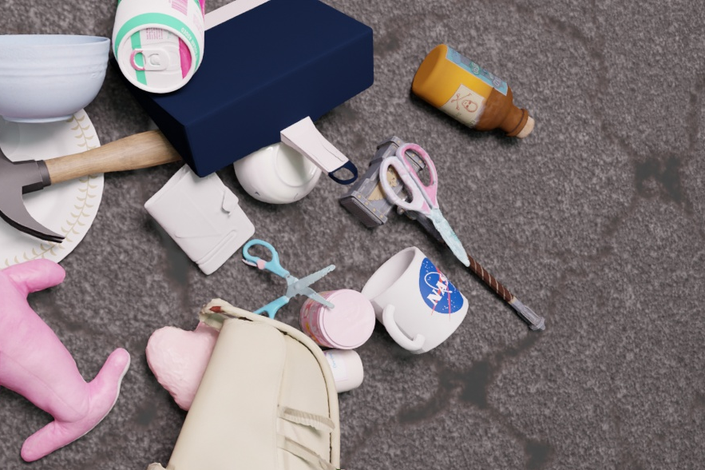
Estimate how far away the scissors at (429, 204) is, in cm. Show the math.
Edge pixels: (418, 144), (463, 264)
Actual span across the view ≈ 15.2 cm
Apparent span = √((463 − 418)² + (264 − 144)²) = 128 px
Focal length ≈ 730 px
Depth = focal length × actual span ÷ apparent span = 730 × 15.2 ÷ 128 = 86.7 cm
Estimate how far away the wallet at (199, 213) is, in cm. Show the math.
Edge pixels: (168, 180), (235, 252)
Actual span across the view ≈ 10.8 cm
Apparent span = √((235 − 168)² + (252 − 180)²) = 98 px
Depth = focal length × actual span ÷ apparent span = 730 × 10.8 ÷ 98 = 80.4 cm
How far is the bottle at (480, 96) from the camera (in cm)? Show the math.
Edge pixels: (421, 63), (530, 132)
Actual span across the view ≈ 16.1 cm
Apparent span = √((530 − 421)² + (132 − 63)²) = 129 px
Depth = focal length × actual span ÷ apparent span = 730 × 16.1 ÷ 129 = 91.1 cm
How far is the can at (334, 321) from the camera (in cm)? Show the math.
Edge pixels: (299, 319), (375, 319)
Actual span across the view ≈ 8.7 cm
Apparent span = 375 − 299 = 76 px
Depth = focal length × actual span ÷ apparent span = 730 × 8.7 ÷ 76 = 83.6 cm
